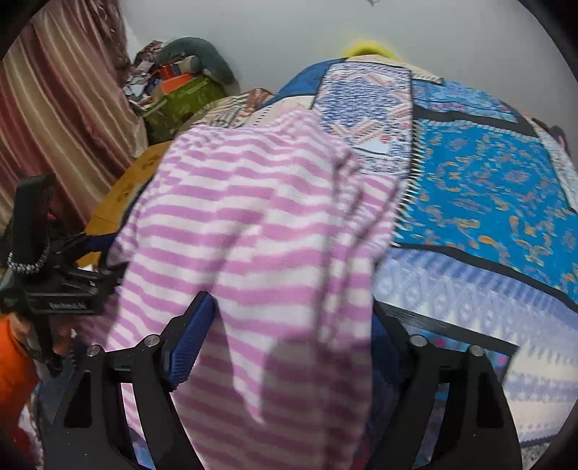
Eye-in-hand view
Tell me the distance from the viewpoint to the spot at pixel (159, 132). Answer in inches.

51.4 in.

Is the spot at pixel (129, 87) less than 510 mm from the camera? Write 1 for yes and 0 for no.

0

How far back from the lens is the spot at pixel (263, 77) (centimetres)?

115.9 cm.

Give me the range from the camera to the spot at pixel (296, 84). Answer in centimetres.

42.1 cm.

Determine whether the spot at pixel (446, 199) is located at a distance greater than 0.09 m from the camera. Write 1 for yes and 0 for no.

1

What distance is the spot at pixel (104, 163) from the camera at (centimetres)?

110.6 cm.

